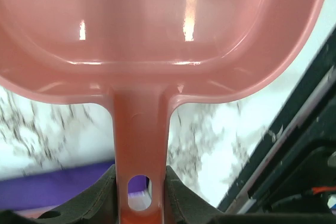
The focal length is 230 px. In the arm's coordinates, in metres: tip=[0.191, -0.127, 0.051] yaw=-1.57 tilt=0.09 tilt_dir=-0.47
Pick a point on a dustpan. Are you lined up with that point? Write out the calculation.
Dustpan: at (139, 47)
Where the gripper would land: (142, 169)
Gap right in the image: about 0.001 m
Gap up in the image: about 0.065 m
Image right, in the arm's axes = (cos(yaw), sin(yaw)) = (cos(-1.57), sin(-1.57)) = (0.001, -1.000)
Image up, in the arm's axes = (-sin(yaw), cos(yaw)) = (1.000, 0.001)
Move = gap right * image right + gap up * image up = 0.001 * (0.001, -1.000) + 0.065 * (1.000, 0.001) = (0.065, -0.001) m
Goal = tip + move = (0.191, -0.127) + (0.065, -0.001) = (0.256, -0.128) m
Distance to move = sqrt(0.065^2 + (-0.001)^2) = 0.065 m
Lined up (within 0.02 m)? 0.065 >= 0.02, so no
